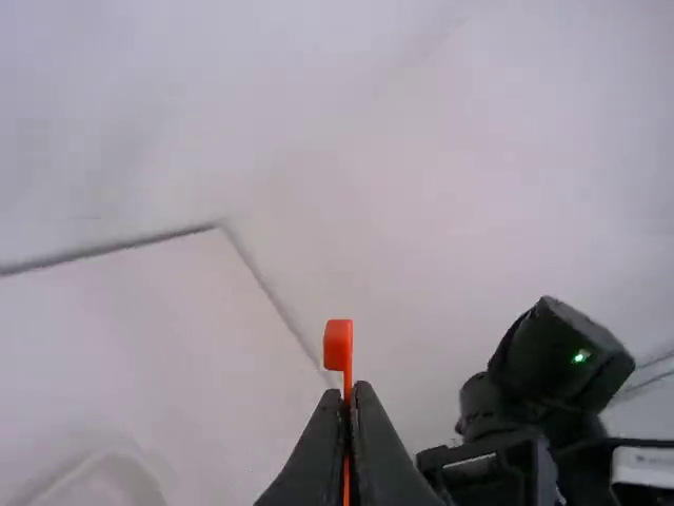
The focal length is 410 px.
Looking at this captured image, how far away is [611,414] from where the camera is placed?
875 mm

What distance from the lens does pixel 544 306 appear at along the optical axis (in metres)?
0.281

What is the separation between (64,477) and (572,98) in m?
0.995

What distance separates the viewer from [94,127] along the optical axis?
404 mm

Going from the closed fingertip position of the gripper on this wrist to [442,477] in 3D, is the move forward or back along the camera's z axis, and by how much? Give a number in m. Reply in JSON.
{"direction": "forward", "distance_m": 0.108}

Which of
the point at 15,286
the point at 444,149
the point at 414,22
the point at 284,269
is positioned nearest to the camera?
the point at 15,286

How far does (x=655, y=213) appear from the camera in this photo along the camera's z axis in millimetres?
789

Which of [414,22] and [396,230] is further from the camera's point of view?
[396,230]

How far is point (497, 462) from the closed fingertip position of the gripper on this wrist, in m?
0.137

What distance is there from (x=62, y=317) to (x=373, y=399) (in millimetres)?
621

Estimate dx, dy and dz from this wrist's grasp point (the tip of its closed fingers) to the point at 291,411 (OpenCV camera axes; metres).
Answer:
(-0.115, 0.287, 0.757)

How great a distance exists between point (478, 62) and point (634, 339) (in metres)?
0.654

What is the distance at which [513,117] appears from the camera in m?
0.826

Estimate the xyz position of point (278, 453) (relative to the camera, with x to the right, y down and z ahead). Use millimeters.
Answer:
(-125, 363, 754)

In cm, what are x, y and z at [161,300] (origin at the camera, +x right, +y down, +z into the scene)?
(-32.8, 7.8, 72.8)

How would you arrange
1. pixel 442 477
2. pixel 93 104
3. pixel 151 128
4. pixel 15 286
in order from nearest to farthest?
pixel 442 477
pixel 93 104
pixel 151 128
pixel 15 286

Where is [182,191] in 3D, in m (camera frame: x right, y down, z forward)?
(-0.277, -0.111, 0.694)

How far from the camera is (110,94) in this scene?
377 millimetres

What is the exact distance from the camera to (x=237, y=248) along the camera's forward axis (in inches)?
41.03

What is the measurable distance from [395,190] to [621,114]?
0.456 m

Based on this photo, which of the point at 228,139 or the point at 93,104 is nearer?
the point at 93,104

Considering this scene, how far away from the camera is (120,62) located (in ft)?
1.154

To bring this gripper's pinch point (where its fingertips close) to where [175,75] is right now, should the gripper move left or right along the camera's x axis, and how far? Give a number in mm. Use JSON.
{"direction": "left", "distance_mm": 173}

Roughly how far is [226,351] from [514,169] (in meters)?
0.685

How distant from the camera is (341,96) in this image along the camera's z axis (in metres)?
0.777

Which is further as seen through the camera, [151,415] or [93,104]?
[151,415]

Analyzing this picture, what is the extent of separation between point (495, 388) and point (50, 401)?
0.508m
